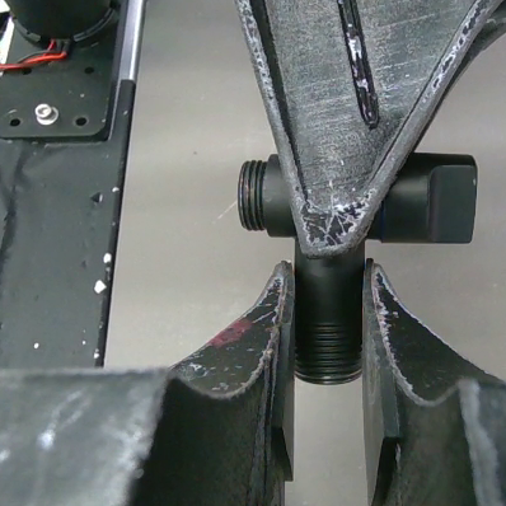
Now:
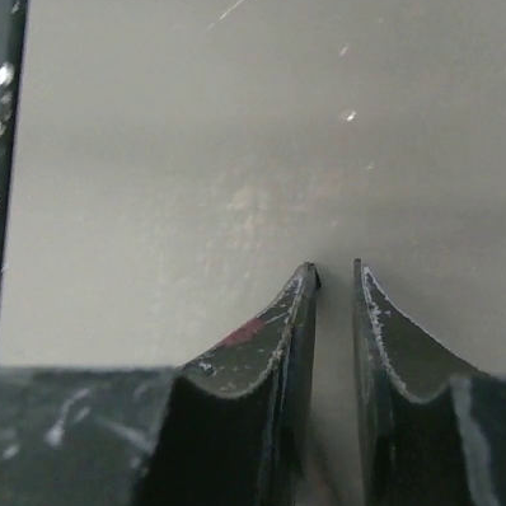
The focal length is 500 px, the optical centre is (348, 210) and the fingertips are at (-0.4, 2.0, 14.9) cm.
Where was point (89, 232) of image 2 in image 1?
[151, 336]
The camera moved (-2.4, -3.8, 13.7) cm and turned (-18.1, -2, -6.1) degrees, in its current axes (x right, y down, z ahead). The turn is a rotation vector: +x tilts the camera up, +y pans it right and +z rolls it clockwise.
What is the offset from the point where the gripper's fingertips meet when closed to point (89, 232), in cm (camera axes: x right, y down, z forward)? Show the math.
Same point in image 1: (151, 336)
Lens distortion: small
Without the rotation = (151, 336) rotated by (18.1, 2, 6.1) degrees = (171, 155)
Disparity in x = 171 − 89 = 82 px
Pixels from centre = 171 − 348 = -177 px
Depth = (focal length × move right − pixels from centre × move ahead) / disparity = (500 × (-2.4) − (-177) × 13.7) / 82 = (-1200 − (-2424.9)) / 82 = 1224.9 / 82 = 14.9 cm
Right of the camera = (x − centre x) × depth / focal length = (89 − 348) × 14.9 / 500 = -7.7 cm
Down from the camera = (y − centre y) × depth / focal length = (232 − 210) × 14.9 / 500 = 0.7 cm
From the fingertips = (right, down, depth) − fingertips = (-7.7, 0.7, 14.9) − (-0.4, 2.0, 14.9) = (-7.3, -1.3, 0.0) cm
Between the fingers? no
